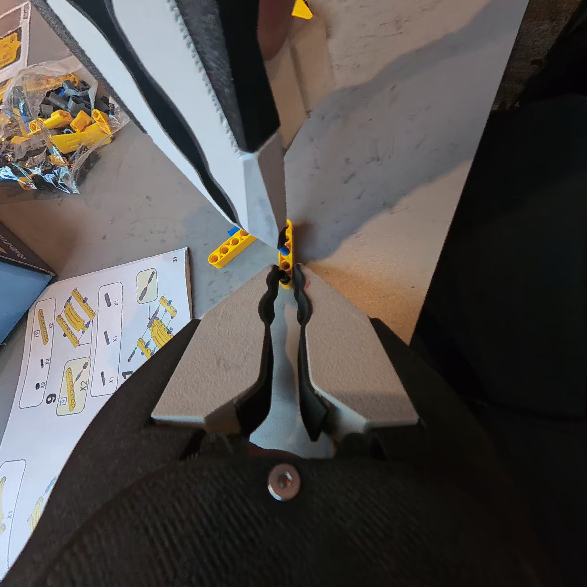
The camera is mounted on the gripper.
The camera's distance to the point at x=533, y=201 comes out to 0.21 meters.
Between the point at x=293, y=417 and the point at x=131, y=401, the more distant from the lens is the point at x=293, y=417.
The depth at the point at x=281, y=89 is 0.08 meters.
The z-distance from the camera to the point at x=326, y=369 is 0.08 meters.
The point at x=263, y=203 sits 0.10 meters from the camera.
The real-world distance between the point at x=533, y=201 and the point at x=263, y=203 is approximately 0.23 meters.
